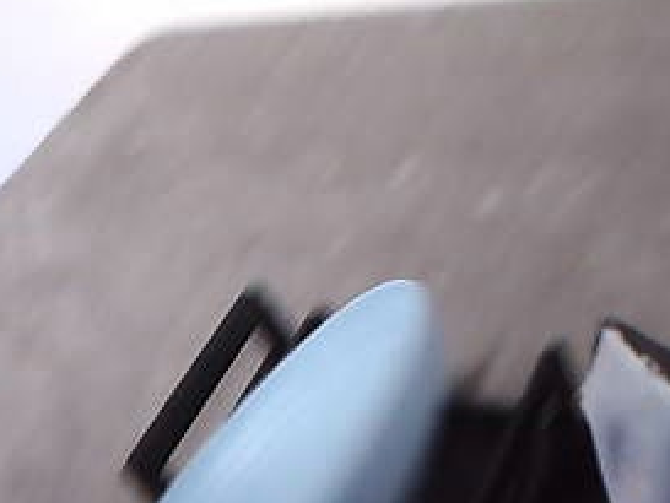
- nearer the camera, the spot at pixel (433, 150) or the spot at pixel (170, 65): the spot at pixel (433, 150)
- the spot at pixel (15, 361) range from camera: 31.0 inches
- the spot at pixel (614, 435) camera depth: 5.0 inches
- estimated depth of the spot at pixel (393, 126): 31.5 inches
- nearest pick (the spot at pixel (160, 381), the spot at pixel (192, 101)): the spot at pixel (160, 381)
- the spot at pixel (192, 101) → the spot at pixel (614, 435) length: 33.9 inches
